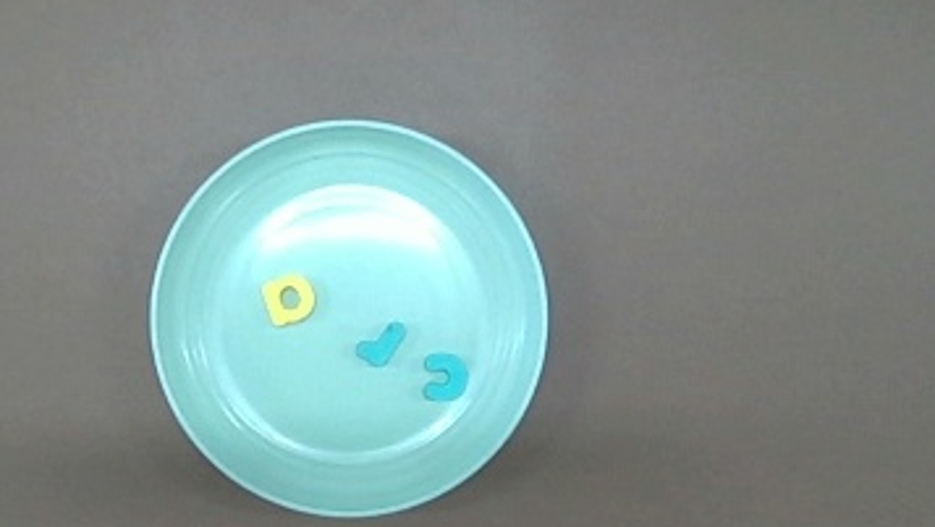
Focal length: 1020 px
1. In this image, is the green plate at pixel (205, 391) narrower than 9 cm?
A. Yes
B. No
B.
